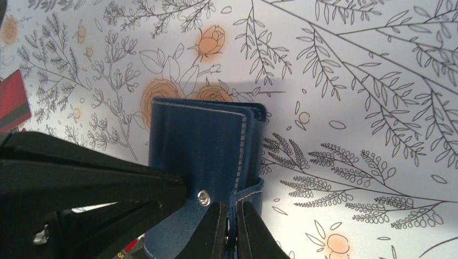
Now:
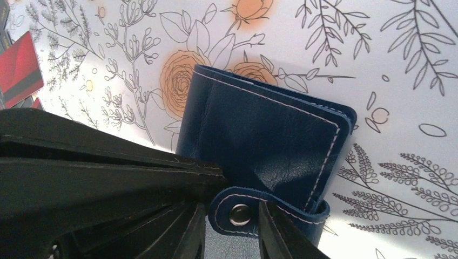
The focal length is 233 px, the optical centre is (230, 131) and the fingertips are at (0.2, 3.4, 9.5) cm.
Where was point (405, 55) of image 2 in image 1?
[313, 75]
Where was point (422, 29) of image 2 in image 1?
[321, 58]
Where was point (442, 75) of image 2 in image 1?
[336, 87]
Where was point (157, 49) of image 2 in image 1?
[137, 79]
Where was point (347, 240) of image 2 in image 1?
[294, 216]
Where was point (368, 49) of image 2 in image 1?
[290, 72]
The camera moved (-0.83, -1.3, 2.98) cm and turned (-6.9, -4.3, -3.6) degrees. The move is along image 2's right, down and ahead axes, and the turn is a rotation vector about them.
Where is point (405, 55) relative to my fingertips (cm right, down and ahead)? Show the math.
In image 1: (313, 75)
Lens distortion: small
With the camera's turn undone = (313, 75) rotated by (6.9, 4.3, 3.6) degrees = (341, 48)
Shift in x = 341 - 405 = -64 px
Pixels from centre = 341 - 230 = 111 px
Depth = (focal length · move right - pixels from centre · move ahead) / shift = (233 · (-0.83) - 111 · 2.98) / (-64) = (-193.39 - 330.78) / (-64) = -524.17 / (-64) = 8.2 cm
Right of the camera ≈ 6.3 cm
Down from the camera ≈ -2.7 cm
From the fingertips = (right, down, depth) - fingertips = (6.3, -2.7, 8.2) - (0.2, 3.4, 9.5) = (6.1, -6.1, -1.3) cm
Between the fingers? no
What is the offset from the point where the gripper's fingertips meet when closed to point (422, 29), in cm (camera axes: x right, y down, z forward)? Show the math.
In image 1: (321, 58)
Lens distortion: small
With the camera's turn undone = (321, 58) rotated by (6.9, 4.3, 3.6) degrees = (352, 30)
Shift in x = 352 - 422 = -70 px
Pixels from centre = 352 - 230 = 122 px
Depth = (focal length · move right - pixels from centre · move ahead) / shift = (233 · (-0.83) - 122 · 2.98) / (-70) = (-193.39 - 363.56) / (-70) = -556.95 / (-70) = 8.0 cm
Right of the camera = (x - centre x) · depth / focal length = (422 - 230) · 8.0 / 233 = 6.6 cm
Down from the camera = (y - centre y) · depth / focal length = (29 - 131) · 8.0 / 233 = -3.5 cm
From the fingertips = (right, down, depth) - fingertips = (6.6, -3.5, 8.0) - (0.2, 3.4, 9.5) = (6.4, -6.9, -1.5) cm
Between the fingers? no
